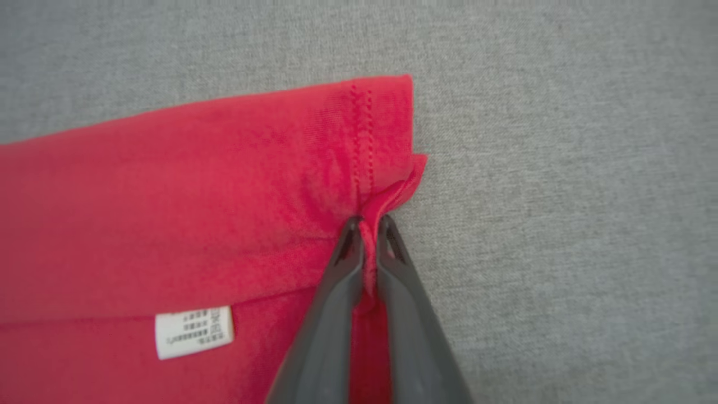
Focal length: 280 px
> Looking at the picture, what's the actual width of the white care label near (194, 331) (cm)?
Just about 1.3 cm.
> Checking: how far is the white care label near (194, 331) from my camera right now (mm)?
Somewhere near 89 mm.
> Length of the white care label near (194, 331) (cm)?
I'd guess 2.7 cm.
